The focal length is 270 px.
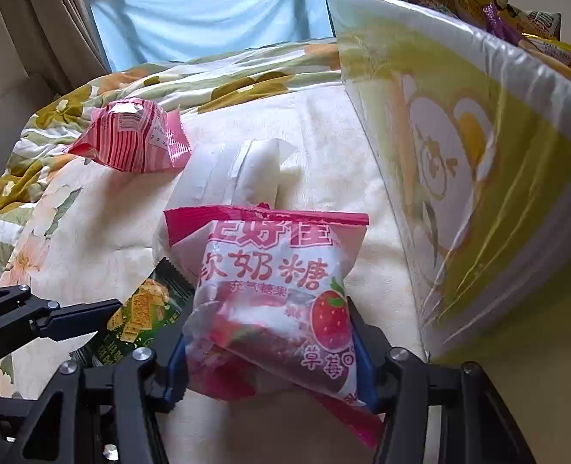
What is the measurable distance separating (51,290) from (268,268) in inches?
7.20

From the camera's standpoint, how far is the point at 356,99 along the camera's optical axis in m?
0.205

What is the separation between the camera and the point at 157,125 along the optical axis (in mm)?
201

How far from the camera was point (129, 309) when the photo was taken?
10.4 cm

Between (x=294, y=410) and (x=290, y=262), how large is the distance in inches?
2.65

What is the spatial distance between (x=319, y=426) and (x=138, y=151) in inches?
9.24

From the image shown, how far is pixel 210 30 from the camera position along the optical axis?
1044 millimetres

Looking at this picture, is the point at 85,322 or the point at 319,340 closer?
the point at 319,340

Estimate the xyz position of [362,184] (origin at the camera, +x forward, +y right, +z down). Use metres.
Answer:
(0.163, 0.049, -0.030)

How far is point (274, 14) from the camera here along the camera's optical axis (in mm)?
1025

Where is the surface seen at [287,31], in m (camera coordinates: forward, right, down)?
(1.112, 0.031, -1.066)

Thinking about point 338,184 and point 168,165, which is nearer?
point 338,184

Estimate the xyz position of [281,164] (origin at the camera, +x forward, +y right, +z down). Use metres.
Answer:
(0.180, -0.003, -0.047)

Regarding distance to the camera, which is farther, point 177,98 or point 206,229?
point 177,98

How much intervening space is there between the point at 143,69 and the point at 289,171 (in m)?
1.203

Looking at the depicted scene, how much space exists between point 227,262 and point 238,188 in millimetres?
61

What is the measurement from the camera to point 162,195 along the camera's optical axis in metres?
0.182

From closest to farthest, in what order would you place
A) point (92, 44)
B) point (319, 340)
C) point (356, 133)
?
point (319, 340)
point (356, 133)
point (92, 44)

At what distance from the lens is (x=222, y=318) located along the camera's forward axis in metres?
0.077

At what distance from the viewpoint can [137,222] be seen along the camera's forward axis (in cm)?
16.6

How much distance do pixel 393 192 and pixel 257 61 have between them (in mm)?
853

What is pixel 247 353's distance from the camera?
7.3 centimetres

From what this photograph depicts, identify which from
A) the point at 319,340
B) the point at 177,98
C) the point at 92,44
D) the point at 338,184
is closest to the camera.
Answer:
the point at 319,340
